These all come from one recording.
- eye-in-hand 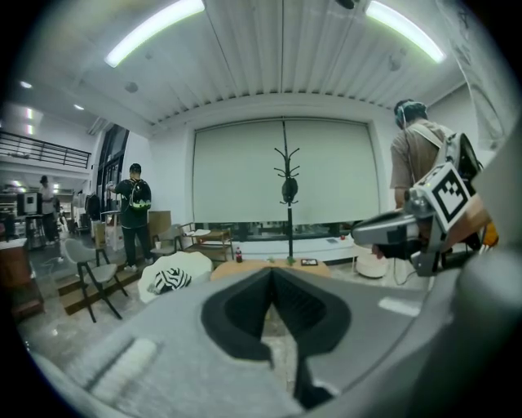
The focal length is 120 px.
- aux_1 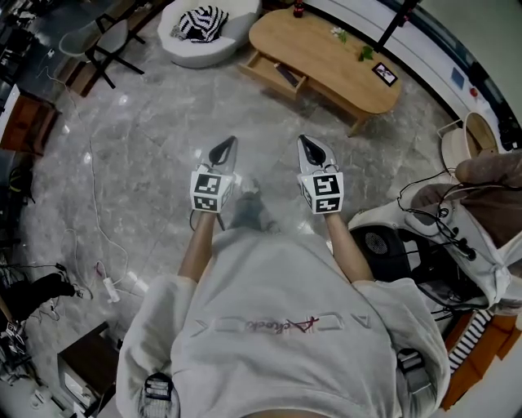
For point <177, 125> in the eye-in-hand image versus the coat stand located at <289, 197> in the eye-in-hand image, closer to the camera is the coat stand located at <289, 197> in the eye-in-hand image.
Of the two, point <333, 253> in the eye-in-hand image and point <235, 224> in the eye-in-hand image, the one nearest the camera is point <333, 253> in the eye-in-hand image.
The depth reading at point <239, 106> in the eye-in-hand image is 165 centimeters.
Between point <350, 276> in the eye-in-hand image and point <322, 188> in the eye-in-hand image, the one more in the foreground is point <350, 276> in the eye-in-hand image.
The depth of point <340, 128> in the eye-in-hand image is 181 centimeters.
